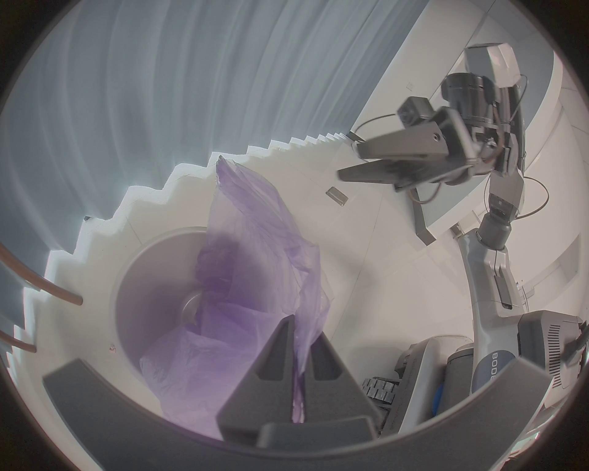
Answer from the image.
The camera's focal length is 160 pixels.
From the camera, how far is the point at [412, 210]? Roughly is fine. -> 49 inches.
Distance of the point at [304, 154] from the lens? Roughly is fine. -> 40 inches.
What depth would a depth sensor at the camera report for the point at [213, 161]? Roughly is fine. -> 26 inches.
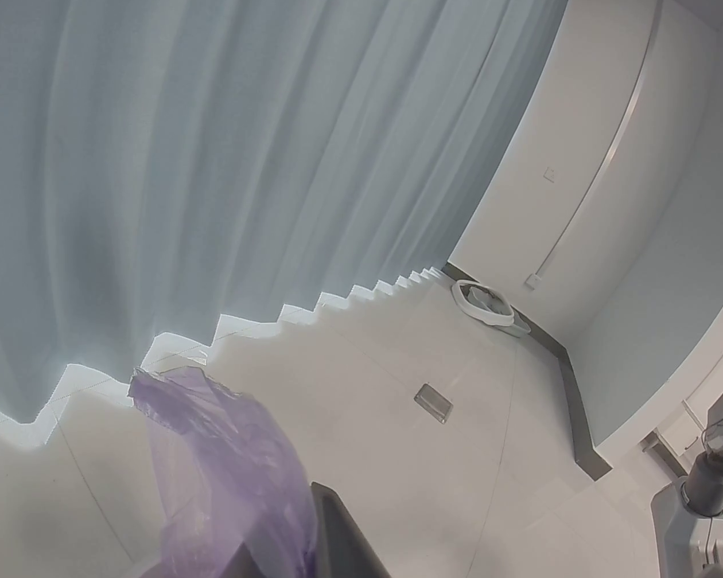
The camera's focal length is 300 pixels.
From the camera, how far is the point at [561, 208]? Roughly is fine. -> 72 inches.
Distance of the point at [311, 271] from the lens? Roughly is fine. -> 35 inches.
What depth would a depth sensor at the camera report for the point at [88, 379]? Roughly is fine. -> 16 inches.
